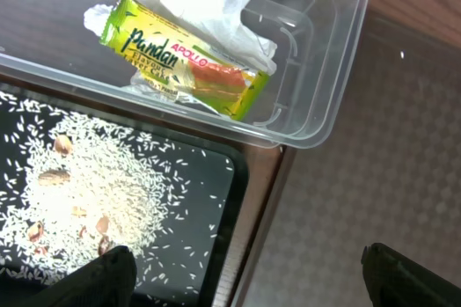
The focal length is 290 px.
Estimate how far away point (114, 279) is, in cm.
9.0
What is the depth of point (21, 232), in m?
0.27
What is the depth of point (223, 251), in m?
0.29
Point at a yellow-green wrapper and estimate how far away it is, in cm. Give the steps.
Position in the image: (183, 65)
Opposite edges: (107, 24), (250, 104)
Size in pixels = √((250 - 107)² + (104 - 24)²) = 164 px
Actual size ≈ 13.2 cm
Distance = focal length · actual size / size in pixels = 290 · 13.2 / 164 = 23.3 cm
